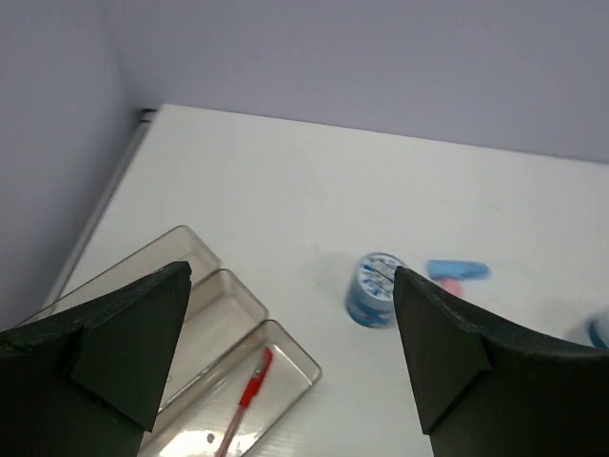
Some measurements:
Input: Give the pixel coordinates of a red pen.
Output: [249, 388]
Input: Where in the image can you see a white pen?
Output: no white pen visible
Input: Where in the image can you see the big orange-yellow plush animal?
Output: not in this picture
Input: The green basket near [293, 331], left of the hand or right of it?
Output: not visible
